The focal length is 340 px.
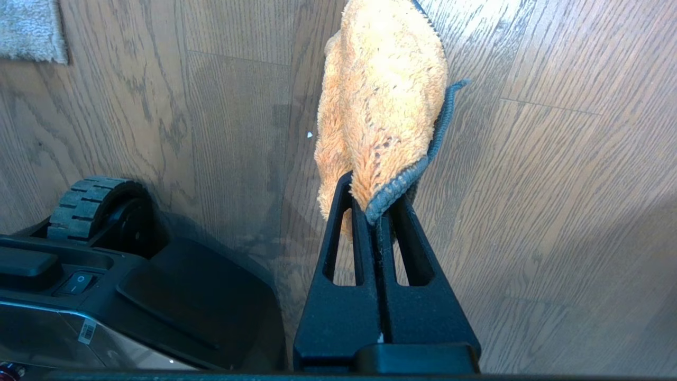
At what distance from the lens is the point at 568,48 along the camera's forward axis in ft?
1.25

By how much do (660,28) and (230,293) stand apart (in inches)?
23.88

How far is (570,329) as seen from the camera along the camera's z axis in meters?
0.58

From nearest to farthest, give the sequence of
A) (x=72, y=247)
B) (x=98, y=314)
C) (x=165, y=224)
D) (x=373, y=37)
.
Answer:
(x=373, y=37), (x=98, y=314), (x=72, y=247), (x=165, y=224)

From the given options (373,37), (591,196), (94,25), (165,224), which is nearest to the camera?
(373,37)

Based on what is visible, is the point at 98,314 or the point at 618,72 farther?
the point at 618,72

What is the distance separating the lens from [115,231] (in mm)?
437

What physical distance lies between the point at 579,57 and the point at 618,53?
0.04 meters

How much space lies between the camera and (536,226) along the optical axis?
19.34 inches

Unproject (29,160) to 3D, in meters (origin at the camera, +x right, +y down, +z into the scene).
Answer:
(-0.458, -0.038, 0.499)

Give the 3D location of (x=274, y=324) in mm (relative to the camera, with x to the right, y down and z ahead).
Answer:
(-99, 215, 527)

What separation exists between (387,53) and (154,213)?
0.49 metres

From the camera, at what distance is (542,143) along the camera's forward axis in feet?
1.42

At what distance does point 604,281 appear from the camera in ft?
1.73

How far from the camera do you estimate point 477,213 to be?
48.8 centimetres

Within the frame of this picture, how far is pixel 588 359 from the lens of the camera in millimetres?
610

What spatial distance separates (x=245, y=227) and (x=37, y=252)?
0.809 feet

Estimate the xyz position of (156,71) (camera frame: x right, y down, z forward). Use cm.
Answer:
(-22.8, -14.4, 42.4)

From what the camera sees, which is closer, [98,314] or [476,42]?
[98,314]

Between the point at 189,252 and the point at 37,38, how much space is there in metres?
0.32

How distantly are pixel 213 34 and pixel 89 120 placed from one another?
0.22 m

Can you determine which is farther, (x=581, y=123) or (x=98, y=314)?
(x=581, y=123)

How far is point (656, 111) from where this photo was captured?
0.41 meters
